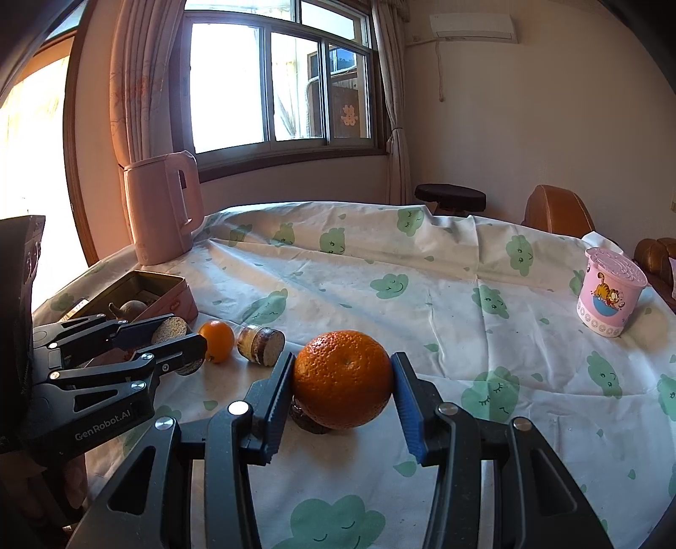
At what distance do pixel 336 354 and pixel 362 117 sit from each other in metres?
2.40

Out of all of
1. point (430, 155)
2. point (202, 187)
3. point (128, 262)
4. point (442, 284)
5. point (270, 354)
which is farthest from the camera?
point (430, 155)

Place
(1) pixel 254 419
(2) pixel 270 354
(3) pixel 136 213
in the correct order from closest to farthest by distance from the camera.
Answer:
(1) pixel 254 419 → (2) pixel 270 354 → (3) pixel 136 213

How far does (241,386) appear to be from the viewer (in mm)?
190

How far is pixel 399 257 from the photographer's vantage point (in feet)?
1.16

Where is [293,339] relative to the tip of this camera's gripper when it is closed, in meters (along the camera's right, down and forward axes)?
(-0.045, 0.009, 0.108)

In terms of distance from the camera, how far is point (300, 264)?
0.37m

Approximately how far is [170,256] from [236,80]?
1.29 m

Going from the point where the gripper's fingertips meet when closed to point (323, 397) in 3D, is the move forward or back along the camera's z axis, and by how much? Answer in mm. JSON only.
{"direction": "back", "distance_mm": 35}

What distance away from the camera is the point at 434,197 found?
179.9 centimetres

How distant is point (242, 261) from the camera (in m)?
0.37

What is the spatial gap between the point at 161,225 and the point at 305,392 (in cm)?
48.6

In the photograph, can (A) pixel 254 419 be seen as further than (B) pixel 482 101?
No

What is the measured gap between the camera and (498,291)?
11.16 inches

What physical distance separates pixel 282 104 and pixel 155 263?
4.768 ft

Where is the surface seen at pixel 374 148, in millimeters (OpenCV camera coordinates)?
(295, -1232, 1987)

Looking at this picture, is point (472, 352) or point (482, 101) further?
point (482, 101)

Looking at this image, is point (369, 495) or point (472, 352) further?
point (472, 352)

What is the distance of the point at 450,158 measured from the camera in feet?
6.64

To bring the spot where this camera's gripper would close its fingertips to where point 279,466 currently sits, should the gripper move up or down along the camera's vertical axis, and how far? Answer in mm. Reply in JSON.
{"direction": "down", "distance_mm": 73}

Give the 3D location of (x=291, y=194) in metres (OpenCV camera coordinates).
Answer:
(-0.309, -0.606, 1.522)

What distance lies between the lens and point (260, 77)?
3.621 feet

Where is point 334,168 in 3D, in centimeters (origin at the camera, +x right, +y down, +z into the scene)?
(-4.6, -87.8, 171.7)

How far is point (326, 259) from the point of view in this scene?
375mm

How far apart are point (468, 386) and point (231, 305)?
0.862 feet

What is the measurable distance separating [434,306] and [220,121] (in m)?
1.45

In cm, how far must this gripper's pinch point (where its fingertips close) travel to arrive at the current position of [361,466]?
7.1
